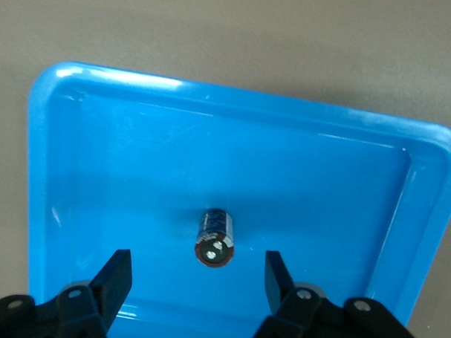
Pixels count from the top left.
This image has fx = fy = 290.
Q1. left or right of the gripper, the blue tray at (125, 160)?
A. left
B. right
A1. A

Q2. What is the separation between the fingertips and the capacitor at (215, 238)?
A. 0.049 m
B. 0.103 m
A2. A

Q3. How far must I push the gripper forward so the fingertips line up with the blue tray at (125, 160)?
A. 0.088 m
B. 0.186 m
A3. A

